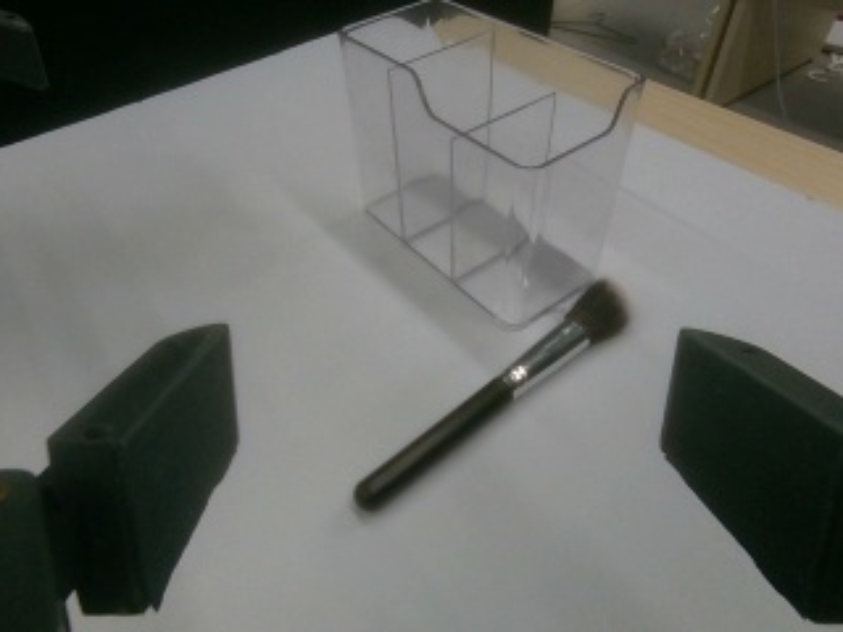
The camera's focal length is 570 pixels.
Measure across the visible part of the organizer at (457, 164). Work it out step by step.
Physical size ≈ 13.0 cm
Edge pixels: (354, 115), (609, 214)
Size in pixels = √((609 - 354)² + (214 - 115)²) = 274 px
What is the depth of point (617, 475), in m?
0.213
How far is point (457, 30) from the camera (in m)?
0.277
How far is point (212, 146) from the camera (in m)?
0.391
